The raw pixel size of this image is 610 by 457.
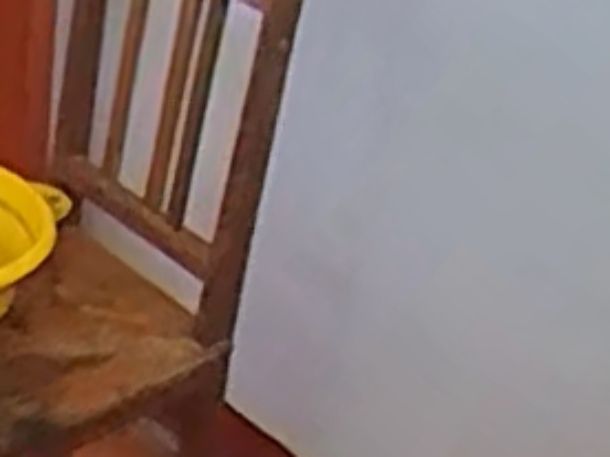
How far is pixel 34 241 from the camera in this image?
4.631 feet

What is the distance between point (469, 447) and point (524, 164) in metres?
0.525

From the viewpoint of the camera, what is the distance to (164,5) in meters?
1.452

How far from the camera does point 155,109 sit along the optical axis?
4.901ft

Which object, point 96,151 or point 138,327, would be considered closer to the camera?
point 138,327

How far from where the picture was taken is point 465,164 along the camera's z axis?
4.270ft

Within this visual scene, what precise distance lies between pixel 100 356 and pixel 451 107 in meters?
0.473

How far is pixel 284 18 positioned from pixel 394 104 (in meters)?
0.138

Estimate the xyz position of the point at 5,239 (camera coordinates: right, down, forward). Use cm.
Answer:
(-31.9, 1.1, 142.3)

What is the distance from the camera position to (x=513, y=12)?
1.009m

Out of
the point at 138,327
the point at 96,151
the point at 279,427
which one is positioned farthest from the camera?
the point at 279,427

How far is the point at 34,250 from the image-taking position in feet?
4.617

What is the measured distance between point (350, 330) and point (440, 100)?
532 mm

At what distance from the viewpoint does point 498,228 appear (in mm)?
1303

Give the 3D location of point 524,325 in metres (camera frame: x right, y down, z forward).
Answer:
(0.215, 0.096, 1.349)

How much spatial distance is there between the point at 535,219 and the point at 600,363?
0.486 ft

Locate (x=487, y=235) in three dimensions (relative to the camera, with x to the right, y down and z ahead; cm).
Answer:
(17.7, 0.7, 134.0)

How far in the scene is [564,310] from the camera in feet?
4.116

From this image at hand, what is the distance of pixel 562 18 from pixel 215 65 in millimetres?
557

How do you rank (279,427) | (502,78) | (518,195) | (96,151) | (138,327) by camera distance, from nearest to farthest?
(502,78)
(518,195)
(138,327)
(96,151)
(279,427)

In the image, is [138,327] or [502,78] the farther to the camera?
[138,327]

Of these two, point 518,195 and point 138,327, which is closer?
point 518,195

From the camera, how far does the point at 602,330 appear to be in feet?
3.970
